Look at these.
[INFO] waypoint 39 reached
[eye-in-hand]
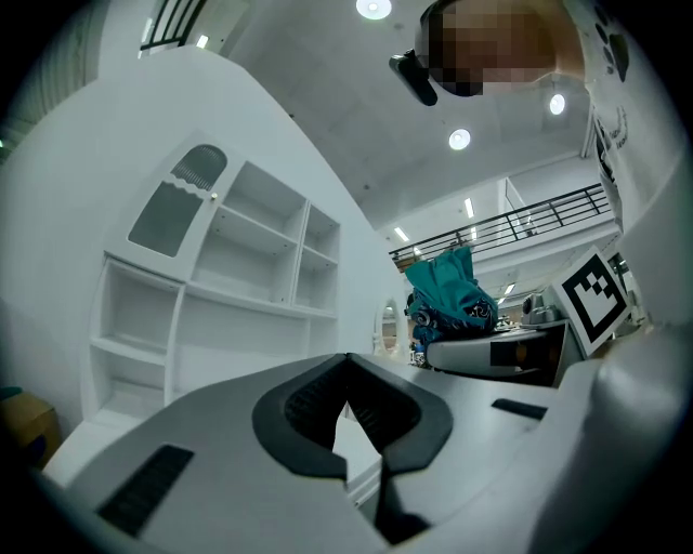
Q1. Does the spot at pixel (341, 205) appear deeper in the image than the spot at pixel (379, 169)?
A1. no

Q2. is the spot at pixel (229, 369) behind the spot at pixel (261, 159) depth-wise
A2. no

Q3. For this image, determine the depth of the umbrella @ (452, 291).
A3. 0.14 m

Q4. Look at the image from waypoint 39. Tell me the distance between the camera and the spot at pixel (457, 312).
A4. 0.13 m

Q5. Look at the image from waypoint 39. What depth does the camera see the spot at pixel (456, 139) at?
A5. 2.53 m

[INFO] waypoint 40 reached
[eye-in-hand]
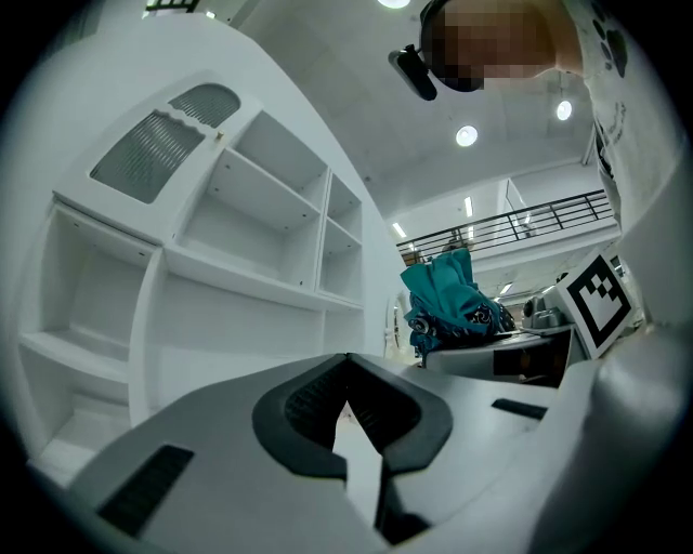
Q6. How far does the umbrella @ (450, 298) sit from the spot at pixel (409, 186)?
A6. 5.61 m

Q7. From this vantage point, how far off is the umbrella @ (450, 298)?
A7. 0.13 m

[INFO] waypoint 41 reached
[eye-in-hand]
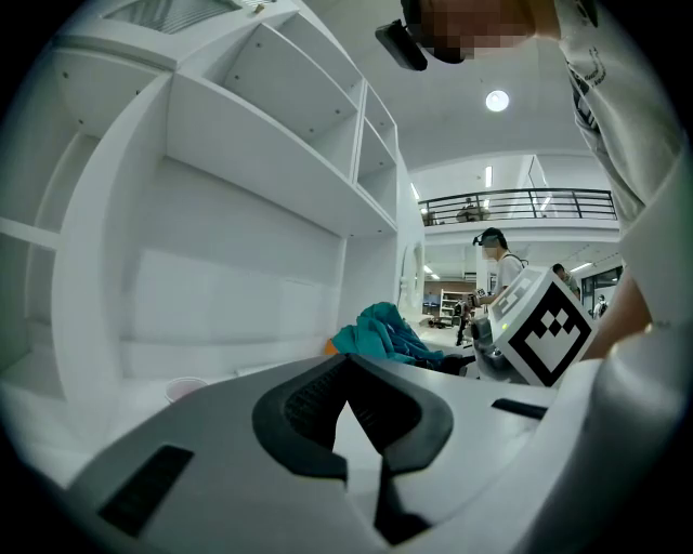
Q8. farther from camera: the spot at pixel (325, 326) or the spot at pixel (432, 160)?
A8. the spot at pixel (432, 160)

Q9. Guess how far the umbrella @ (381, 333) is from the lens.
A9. 0.13 m

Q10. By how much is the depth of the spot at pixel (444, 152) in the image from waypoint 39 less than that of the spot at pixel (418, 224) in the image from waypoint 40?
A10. 1.81 m

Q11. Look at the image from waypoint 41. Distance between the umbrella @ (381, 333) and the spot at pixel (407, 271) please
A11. 1.37 m

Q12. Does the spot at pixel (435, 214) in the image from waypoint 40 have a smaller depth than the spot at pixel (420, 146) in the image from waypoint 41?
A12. no

